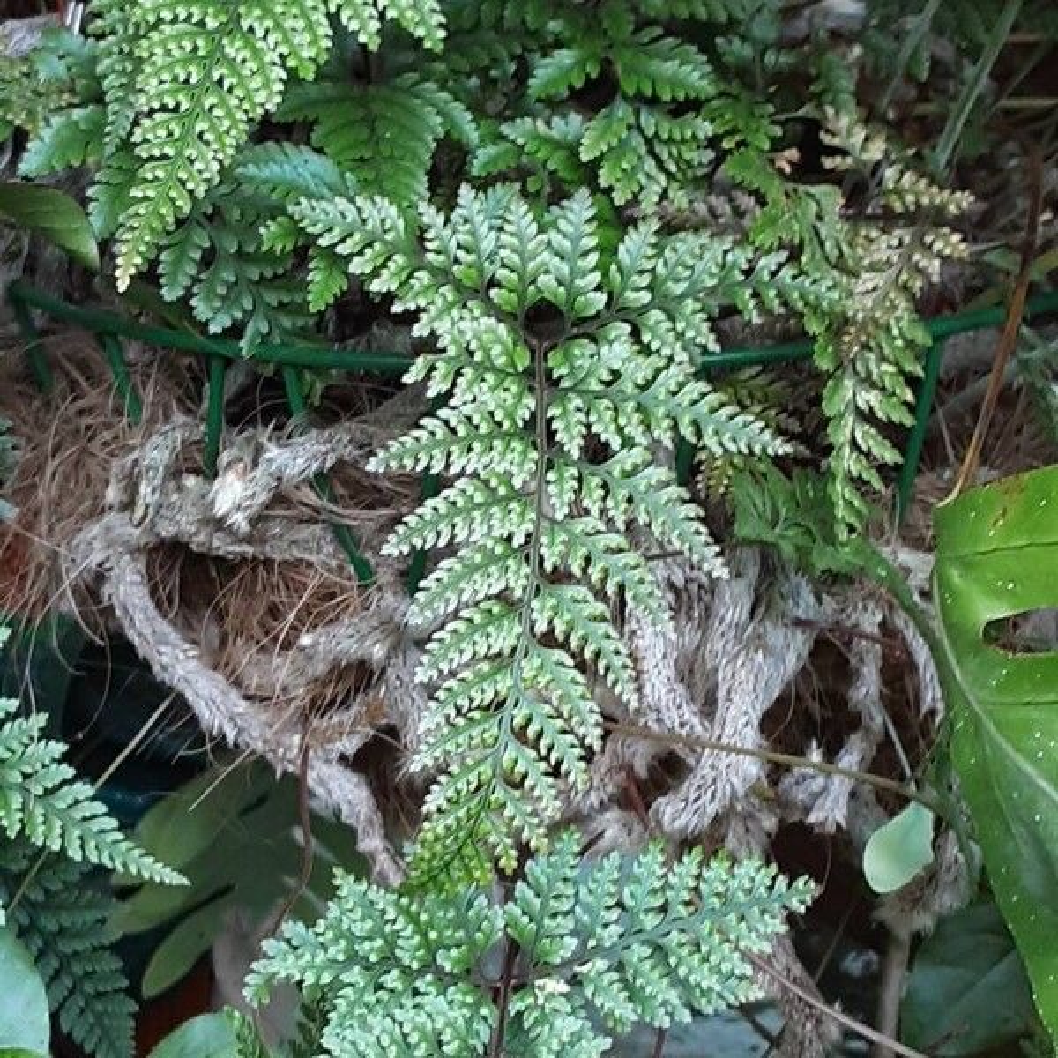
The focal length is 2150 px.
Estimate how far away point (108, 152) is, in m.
0.669
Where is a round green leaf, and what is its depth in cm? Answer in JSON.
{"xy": [900, 849], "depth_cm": 68.6}
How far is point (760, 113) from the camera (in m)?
0.694
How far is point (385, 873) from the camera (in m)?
0.713
